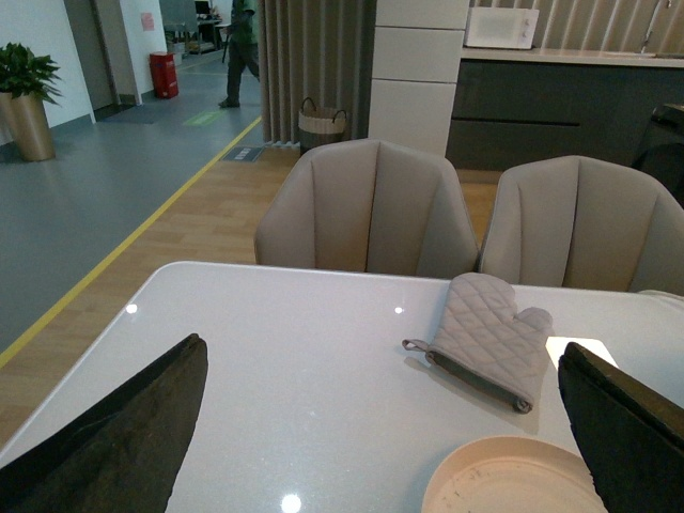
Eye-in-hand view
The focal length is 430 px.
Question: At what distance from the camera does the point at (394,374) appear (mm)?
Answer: 563 mm

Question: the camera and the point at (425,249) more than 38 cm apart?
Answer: yes

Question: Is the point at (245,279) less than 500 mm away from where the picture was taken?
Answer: no

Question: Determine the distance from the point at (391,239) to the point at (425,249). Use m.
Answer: 0.074 m

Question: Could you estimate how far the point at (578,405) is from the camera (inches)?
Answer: 3.5 in

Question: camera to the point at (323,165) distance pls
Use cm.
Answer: 86.7 cm

